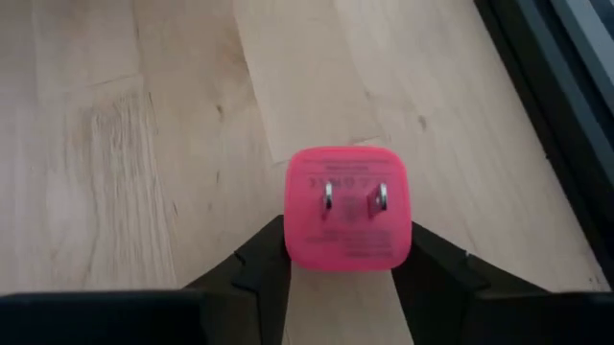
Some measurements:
From where this photo was taken, how far away is the pink plug located at (347, 208)? Give it in centimetres. Answer in a sentence.
The pink plug located at (347, 208) sits 8.0 cm from the camera.
pixel (65, 268) or pixel (145, 34) nearer to camera
Answer in a sentence.
Of pixel (65, 268) and pixel (145, 34), the camera is closer to pixel (65, 268).
Estimate the true distance between the pink plug located at (347, 208) and pixel (316, 208). Give it in centimetres. Answer in a sentence.
Measured in 3D, the distance from the pink plug located at (347, 208) to pixel (316, 208) is 0.8 cm.
Does pixel (139, 125) or pixel (316, 208) sit farther from the camera? Answer in a sentence.
Comparing pixel (316, 208) and pixel (139, 125), the more distant object is pixel (139, 125).
Find the real distance, not the image one, between pixel (65, 268) and pixel (95, 113). Give it in centimetres. Answer in a sentence.
Between pixel (65, 268) and pixel (95, 113), the distance is 6.6 cm.
Need depth of pixel (95, 113) from the camera. Give it in centimetres. Answer in a sentence.
Pixel (95, 113) is at a depth of 13.5 cm.
Estimate how far from the lens pixel (318, 75) is. Give it in centimetres. Answer in a sentence.
From the lens, pixel (318, 75) is about 13.9 cm away.
Tell me the distance between the camera and pixel (55, 251). Give it in centimetres. Answer in a sentence.
The distance from the camera to pixel (55, 251) comes out to 12.1 cm.
